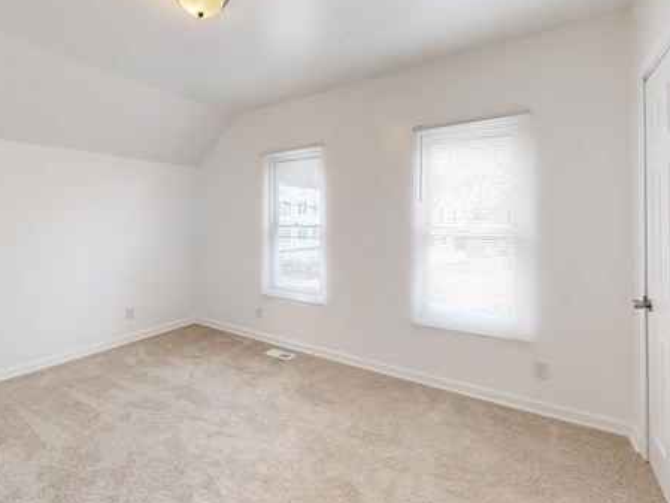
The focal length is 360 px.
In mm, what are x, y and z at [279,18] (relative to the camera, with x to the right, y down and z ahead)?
(-362, -1481, 2284)

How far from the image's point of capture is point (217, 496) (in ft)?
5.71

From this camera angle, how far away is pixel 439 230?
9.96 ft

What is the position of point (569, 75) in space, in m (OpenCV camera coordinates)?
(1.54, -1.17, 2.57)

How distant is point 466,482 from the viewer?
1.95m

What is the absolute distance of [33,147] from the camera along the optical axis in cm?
310

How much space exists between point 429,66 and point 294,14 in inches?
50.7

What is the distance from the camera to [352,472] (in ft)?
6.48

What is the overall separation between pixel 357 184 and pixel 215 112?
1.94m

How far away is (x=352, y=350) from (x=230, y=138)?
2.87 m

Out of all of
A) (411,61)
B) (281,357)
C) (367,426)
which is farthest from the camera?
(281,357)

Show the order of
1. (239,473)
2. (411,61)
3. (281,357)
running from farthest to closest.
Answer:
1. (281,357)
2. (411,61)
3. (239,473)

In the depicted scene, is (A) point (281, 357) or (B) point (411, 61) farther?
(A) point (281, 357)

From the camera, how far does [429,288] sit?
310cm

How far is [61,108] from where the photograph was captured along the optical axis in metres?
2.96

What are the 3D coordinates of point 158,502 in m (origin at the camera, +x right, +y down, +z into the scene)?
(-0.86, 1.21, 1.68)

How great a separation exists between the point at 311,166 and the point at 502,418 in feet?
9.09

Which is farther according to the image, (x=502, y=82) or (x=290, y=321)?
(x=290, y=321)

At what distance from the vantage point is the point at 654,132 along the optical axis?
204 centimetres

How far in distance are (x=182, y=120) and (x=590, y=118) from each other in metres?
3.63

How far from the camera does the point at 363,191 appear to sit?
3.38 m

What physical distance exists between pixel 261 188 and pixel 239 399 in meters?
2.30

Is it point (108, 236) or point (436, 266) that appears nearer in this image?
point (436, 266)
